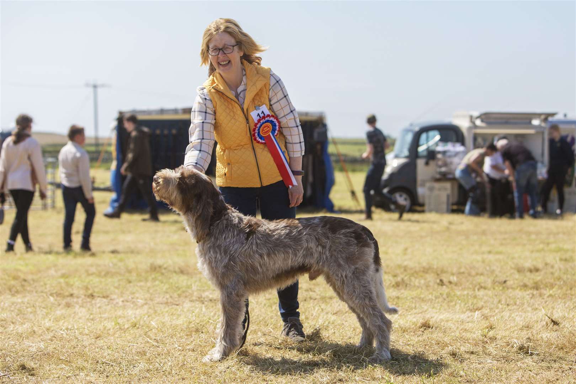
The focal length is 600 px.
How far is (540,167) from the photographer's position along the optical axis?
14.0 meters

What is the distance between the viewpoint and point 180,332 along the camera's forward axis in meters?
4.80

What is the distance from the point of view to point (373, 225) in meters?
11.7

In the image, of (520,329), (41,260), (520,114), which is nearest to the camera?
(520,329)

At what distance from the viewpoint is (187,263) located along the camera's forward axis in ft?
25.9

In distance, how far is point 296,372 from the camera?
3932mm

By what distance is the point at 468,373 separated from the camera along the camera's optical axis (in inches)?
151

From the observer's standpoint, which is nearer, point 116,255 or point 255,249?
point 255,249

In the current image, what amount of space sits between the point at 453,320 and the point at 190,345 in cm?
221

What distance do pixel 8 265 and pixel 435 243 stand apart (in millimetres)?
6261

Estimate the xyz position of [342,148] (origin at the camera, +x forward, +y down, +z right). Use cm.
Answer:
(7075, -518, 653)

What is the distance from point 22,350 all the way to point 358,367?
2.43 meters

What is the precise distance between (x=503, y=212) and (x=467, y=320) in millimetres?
9015

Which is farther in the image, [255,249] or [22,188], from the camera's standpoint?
[22,188]

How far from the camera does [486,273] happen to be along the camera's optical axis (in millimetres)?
7059

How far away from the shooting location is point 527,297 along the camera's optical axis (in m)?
5.93

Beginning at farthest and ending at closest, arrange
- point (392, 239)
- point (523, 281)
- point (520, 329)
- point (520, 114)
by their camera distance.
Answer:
point (520, 114), point (392, 239), point (523, 281), point (520, 329)

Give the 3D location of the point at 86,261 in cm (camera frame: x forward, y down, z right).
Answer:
(803, 94, -272)

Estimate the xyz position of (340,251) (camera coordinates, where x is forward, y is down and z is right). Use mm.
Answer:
(3979, 400, 348)

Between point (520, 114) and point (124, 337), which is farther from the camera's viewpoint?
point (520, 114)

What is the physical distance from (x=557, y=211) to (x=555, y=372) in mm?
10909

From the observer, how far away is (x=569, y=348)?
424 cm

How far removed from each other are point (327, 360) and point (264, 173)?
1.38 meters
